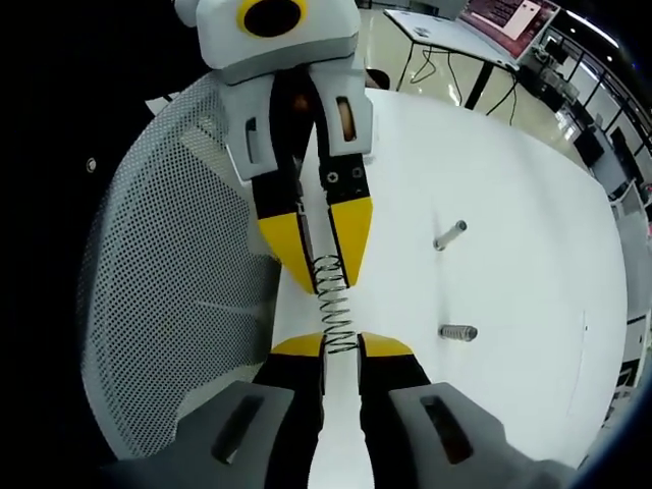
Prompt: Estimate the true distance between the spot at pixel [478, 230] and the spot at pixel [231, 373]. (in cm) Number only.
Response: 34.8

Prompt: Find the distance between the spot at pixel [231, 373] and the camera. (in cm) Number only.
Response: 18.3

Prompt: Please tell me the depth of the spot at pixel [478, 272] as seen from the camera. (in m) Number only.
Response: 0.225

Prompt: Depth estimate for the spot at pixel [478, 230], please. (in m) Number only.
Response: 0.245

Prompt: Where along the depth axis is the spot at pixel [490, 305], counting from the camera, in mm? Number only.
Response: 209

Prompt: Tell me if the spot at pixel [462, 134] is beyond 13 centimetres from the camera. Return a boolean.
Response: true

